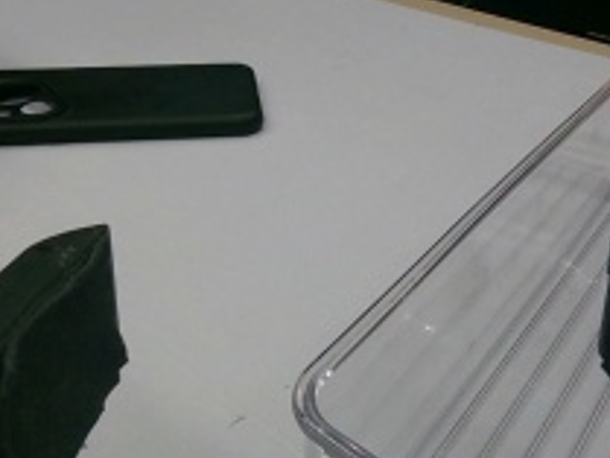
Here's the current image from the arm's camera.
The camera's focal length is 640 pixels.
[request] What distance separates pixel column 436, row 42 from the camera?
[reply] 452 millimeters
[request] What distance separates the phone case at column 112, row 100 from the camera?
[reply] 336 millimeters
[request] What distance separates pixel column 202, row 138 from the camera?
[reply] 324 millimeters
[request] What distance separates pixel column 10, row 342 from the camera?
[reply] 62 millimeters
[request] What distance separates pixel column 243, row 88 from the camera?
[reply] 353 millimeters
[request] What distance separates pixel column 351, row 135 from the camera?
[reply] 333 millimeters
